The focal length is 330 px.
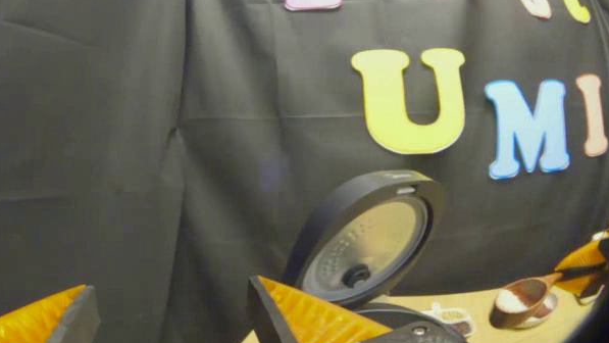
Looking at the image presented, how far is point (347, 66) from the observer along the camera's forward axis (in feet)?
3.049

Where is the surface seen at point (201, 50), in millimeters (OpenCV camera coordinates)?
(-328, -462, 979)

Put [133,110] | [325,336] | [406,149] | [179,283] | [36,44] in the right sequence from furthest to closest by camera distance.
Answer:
[179,283]
[406,149]
[133,110]
[36,44]
[325,336]

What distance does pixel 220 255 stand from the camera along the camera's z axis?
0.974 meters

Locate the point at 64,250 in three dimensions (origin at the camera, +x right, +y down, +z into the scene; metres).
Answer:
(-0.513, 0.233, 0.573)

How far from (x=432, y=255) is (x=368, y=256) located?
532 millimetres

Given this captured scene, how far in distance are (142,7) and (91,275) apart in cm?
92.2

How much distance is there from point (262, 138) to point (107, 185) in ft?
1.529

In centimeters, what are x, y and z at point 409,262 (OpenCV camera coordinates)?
(18.7, 17.1, 51.0)

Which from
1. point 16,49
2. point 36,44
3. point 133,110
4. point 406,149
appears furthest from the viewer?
point 406,149

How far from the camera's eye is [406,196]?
0.429 m

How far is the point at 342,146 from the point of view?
3.028 ft

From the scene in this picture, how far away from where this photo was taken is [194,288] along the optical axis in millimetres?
990

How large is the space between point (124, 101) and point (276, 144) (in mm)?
458

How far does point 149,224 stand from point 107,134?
332 mm

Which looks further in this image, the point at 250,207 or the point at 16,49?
the point at 250,207

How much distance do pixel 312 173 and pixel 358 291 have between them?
19.04 inches

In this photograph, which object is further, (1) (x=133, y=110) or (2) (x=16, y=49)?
(1) (x=133, y=110)

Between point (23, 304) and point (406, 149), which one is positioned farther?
point (406, 149)

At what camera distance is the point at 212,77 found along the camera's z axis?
38.21 inches

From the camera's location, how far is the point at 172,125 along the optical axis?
967 mm

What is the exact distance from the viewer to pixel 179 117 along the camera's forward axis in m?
0.985

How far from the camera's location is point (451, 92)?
34.54 inches
